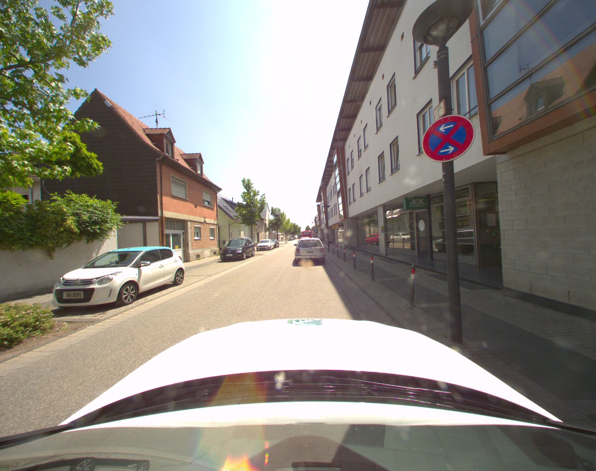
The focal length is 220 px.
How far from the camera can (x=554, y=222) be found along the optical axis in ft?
12.4

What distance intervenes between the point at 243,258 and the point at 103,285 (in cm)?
1148

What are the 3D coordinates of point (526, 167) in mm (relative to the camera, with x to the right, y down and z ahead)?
(4197, -1237, 4165)

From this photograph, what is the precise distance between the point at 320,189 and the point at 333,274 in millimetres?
45201

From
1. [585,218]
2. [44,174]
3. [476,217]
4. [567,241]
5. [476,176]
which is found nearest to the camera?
[585,218]

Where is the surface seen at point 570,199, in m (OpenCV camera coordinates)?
(4.25, -0.55, 3.53)

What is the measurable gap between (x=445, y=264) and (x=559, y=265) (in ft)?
14.4

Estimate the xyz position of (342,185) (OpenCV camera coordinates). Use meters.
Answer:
(3.92, -4.63, 21.74)

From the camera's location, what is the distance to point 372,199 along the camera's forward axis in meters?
13.8

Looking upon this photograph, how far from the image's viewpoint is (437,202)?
31.6 ft

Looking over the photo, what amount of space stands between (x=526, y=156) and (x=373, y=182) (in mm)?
9271

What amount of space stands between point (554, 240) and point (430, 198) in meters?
6.76

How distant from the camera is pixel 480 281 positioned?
559cm

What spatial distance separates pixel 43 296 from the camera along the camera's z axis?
7.24 metres

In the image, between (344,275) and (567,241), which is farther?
(344,275)

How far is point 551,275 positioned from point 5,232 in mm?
13138

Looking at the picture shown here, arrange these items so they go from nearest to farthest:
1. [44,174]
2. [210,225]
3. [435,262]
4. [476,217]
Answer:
[44,174] < [476,217] < [435,262] < [210,225]

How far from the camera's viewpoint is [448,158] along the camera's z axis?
298 cm

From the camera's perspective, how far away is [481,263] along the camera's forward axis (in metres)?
7.70

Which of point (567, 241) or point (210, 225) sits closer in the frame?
point (567, 241)

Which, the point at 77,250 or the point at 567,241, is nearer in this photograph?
the point at 567,241

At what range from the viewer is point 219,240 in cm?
2354

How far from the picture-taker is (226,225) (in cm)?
2692
